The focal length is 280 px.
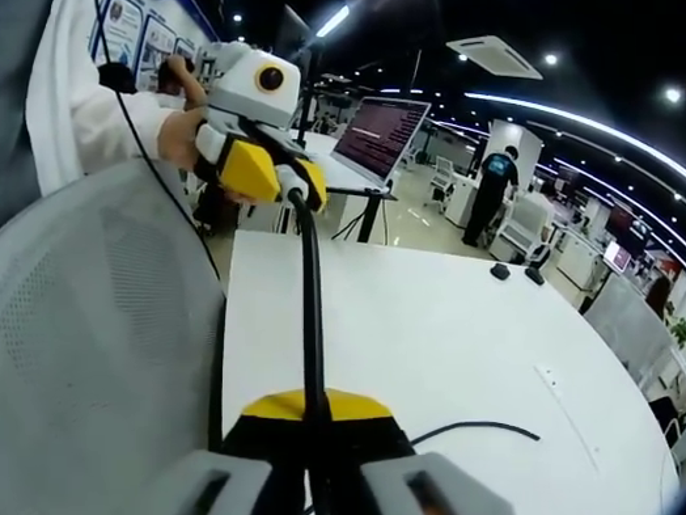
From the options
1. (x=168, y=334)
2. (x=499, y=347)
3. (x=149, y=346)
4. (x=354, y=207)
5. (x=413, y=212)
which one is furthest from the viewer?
(x=413, y=212)

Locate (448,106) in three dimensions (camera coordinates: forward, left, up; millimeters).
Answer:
(4925, -2274, 3178)

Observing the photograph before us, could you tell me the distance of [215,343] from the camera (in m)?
0.340

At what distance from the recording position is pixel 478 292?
65.8 centimetres

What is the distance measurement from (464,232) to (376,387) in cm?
384.6

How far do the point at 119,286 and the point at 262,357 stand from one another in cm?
19.9

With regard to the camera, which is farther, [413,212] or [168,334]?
[413,212]

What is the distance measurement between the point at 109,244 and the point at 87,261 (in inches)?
1.32

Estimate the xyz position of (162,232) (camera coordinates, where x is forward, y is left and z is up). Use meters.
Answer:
(0.271, 0.207, 0.031)

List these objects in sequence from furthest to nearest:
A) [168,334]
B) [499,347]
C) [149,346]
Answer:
[499,347]
[168,334]
[149,346]

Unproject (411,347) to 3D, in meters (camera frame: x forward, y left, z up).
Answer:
(0.418, -0.112, -0.143)

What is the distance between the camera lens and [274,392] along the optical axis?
0.943 feet

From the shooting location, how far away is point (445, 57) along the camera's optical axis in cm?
329.2

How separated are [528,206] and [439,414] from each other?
9.098ft

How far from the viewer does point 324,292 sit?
488mm

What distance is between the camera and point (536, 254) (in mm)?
2493

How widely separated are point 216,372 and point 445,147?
19.609 ft

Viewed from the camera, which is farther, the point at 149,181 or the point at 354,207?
the point at 354,207

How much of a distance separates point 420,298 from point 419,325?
95 millimetres

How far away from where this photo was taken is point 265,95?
0.191 metres

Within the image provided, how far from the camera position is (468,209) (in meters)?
3.665

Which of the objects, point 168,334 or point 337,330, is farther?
point 337,330

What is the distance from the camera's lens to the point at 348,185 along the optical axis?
2.030 ft
